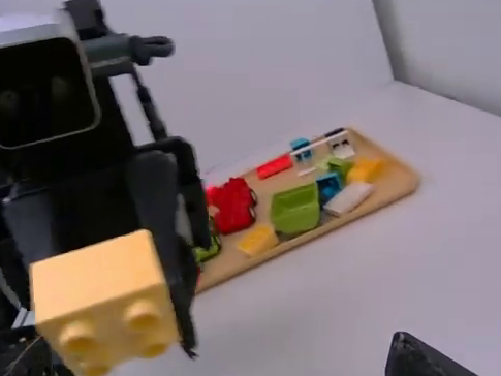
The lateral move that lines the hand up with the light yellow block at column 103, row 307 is 0.029 m left.
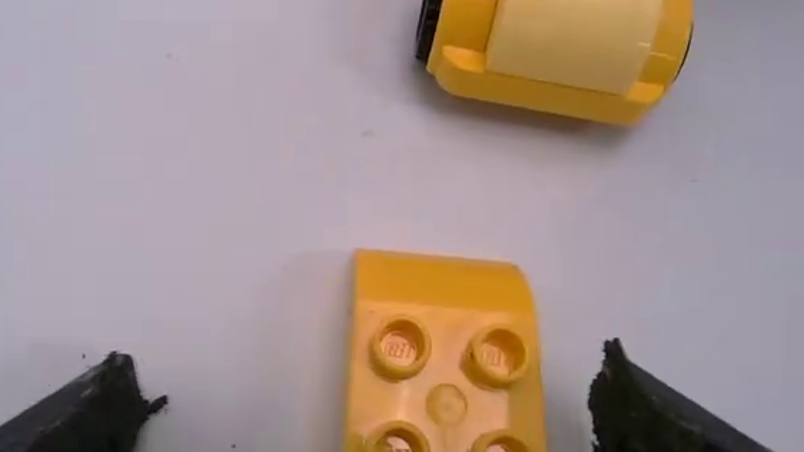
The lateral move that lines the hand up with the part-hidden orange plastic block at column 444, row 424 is 0.012 m right.
